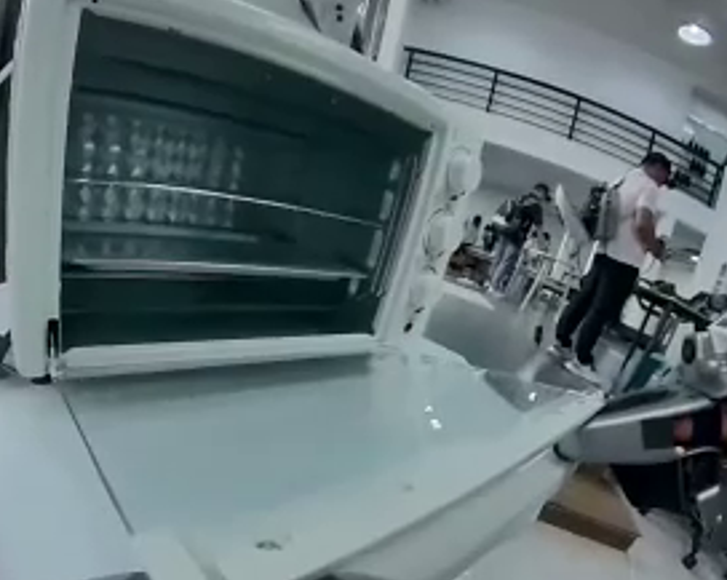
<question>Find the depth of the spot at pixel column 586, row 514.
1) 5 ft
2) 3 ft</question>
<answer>1)</answer>
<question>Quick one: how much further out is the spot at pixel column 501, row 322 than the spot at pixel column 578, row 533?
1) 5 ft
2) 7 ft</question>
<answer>2)</answer>
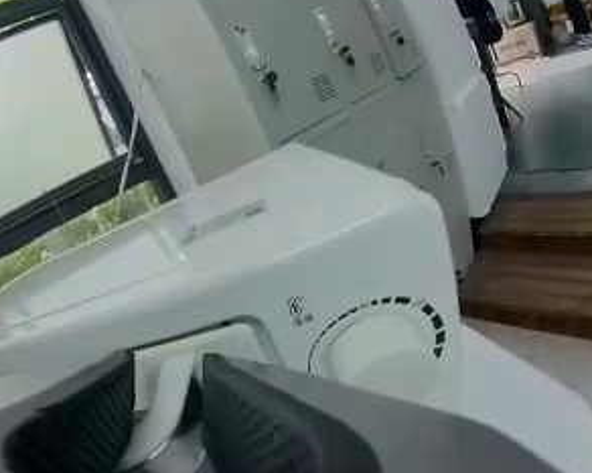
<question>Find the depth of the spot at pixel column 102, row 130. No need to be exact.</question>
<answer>3 ft</answer>
